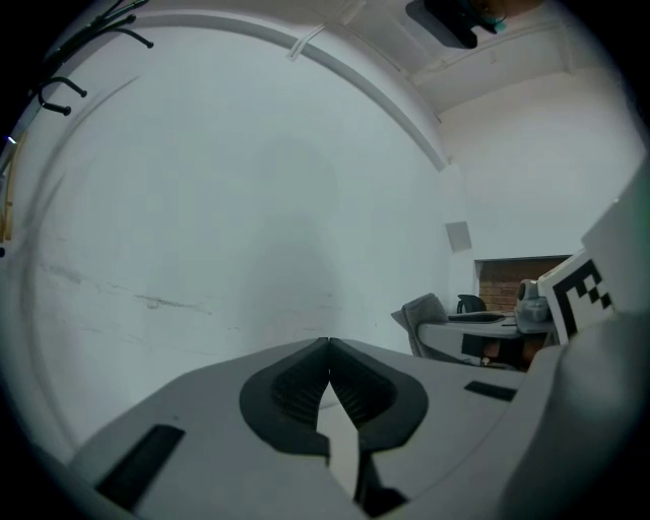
At which pixel can you see a bare white wall, and how far away, in millimetres?
column 233, row 202, 285 mm
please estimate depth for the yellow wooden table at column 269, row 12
I can't answer that: there isn't a yellow wooden table in the photo.
